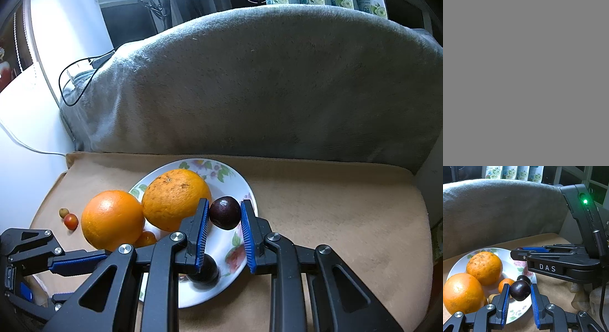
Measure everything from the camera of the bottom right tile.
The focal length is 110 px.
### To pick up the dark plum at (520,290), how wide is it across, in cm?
2.4cm

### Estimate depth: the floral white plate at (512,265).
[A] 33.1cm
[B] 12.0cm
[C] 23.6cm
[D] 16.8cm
C

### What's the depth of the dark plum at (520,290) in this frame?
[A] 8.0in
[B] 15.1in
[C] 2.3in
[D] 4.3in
D

